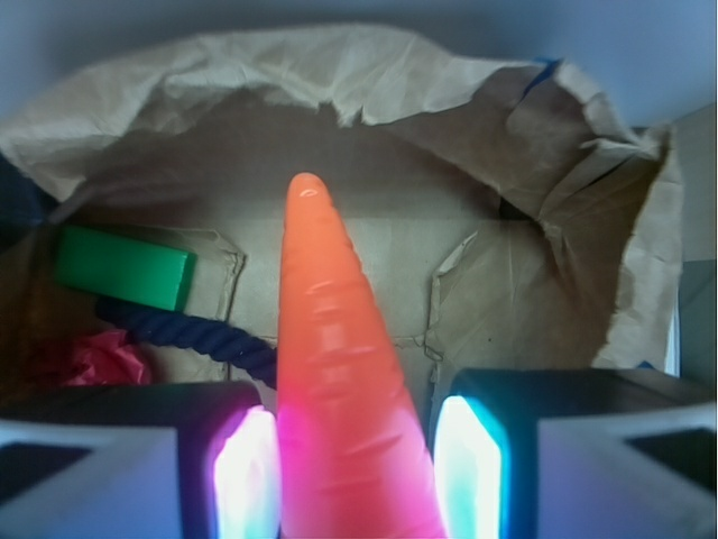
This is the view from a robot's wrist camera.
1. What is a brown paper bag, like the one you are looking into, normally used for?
It is normally used for holding and carrying items such as groceries.
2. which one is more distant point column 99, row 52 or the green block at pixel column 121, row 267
The green block at pixel column 121, row 267
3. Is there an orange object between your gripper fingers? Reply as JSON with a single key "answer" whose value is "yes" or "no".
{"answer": "yes"}
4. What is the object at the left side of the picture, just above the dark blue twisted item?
It is a green rectangular block.
